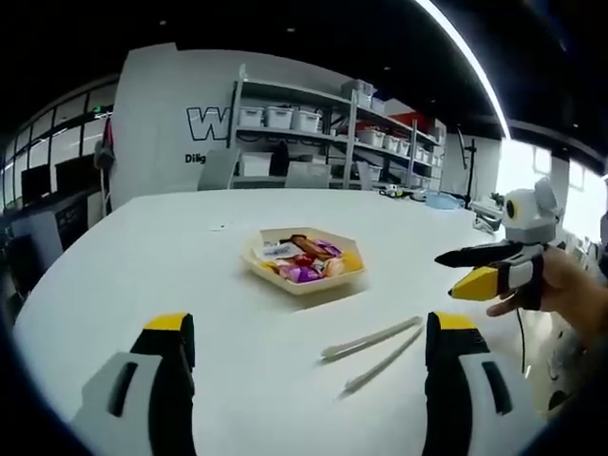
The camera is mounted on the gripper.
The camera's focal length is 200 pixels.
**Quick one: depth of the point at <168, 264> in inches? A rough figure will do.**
~11 inches

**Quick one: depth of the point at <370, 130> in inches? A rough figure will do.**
~105 inches

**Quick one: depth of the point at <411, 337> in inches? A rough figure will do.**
~8 inches

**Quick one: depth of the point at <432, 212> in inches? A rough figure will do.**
~40 inches

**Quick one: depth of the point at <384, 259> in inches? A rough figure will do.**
~16 inches

